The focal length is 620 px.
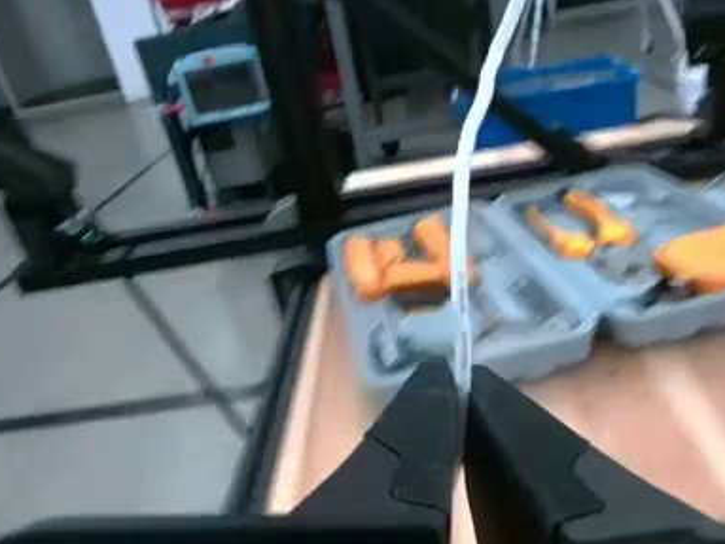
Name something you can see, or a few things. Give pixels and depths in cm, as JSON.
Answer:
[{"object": "tool case", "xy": [625, 268], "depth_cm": 33.9}]

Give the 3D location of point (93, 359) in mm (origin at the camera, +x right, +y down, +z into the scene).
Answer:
(-846, 277, 1980)

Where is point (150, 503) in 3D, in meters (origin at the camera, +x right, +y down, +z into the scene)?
(-0.458, 0.502, 1.346)

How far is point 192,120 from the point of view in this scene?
2.186 metres

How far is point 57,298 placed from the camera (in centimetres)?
248.2

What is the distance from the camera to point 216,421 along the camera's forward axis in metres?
1.553

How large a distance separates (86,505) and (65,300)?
4.124ft

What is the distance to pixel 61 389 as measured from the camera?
185.6 cm

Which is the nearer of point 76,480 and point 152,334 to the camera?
point 76,480

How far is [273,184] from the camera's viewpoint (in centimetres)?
251.3

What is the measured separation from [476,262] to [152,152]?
4132mm

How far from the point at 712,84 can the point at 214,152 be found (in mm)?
2127

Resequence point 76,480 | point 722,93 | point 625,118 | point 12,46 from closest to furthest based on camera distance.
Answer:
point 722,93 < point 76,480 < point 625,118 < point 12,46

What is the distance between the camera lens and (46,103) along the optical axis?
570.3cm

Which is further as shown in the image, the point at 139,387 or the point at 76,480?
the point at 139,387

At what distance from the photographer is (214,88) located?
212.6cm

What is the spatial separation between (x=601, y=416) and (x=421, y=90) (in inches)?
115.18

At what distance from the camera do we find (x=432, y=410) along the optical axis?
83mm
